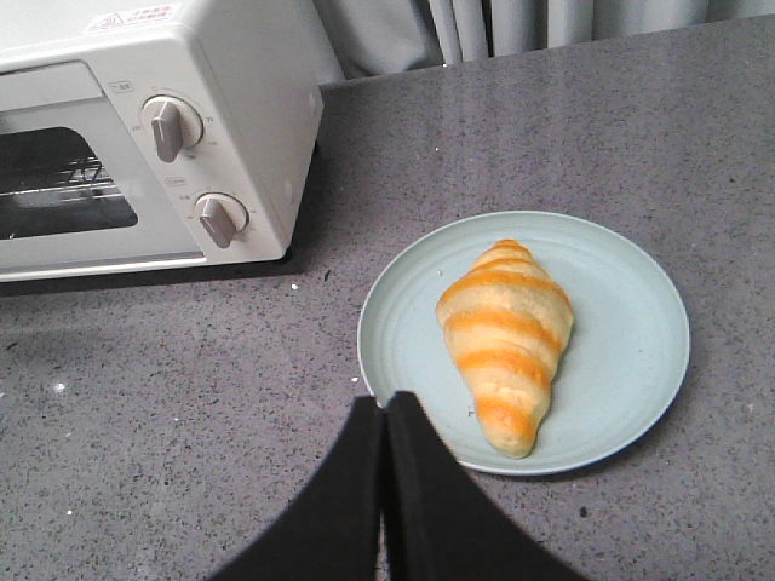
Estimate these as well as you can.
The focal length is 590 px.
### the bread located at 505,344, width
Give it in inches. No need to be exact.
3

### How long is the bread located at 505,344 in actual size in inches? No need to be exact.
4

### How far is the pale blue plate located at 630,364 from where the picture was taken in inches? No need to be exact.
14

